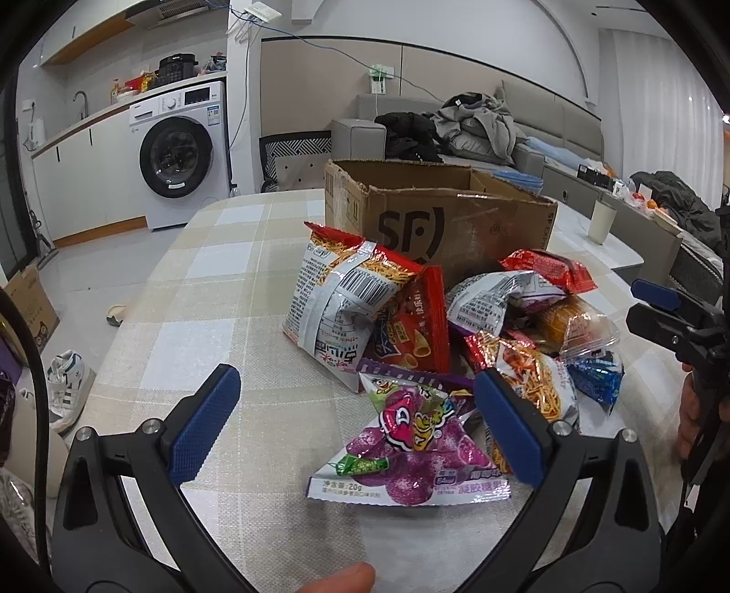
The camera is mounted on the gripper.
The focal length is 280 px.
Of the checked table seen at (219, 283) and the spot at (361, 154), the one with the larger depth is the spot at (361, 154).
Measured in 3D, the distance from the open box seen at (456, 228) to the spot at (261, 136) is 2.80 m.
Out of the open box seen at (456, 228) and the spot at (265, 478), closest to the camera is the spot at (265, 478).
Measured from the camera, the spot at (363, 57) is 2.07 m away.
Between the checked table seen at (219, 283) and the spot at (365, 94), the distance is 2.73 m.
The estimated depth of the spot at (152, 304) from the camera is 0.30 m.
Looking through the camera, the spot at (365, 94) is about 2.29 m away.
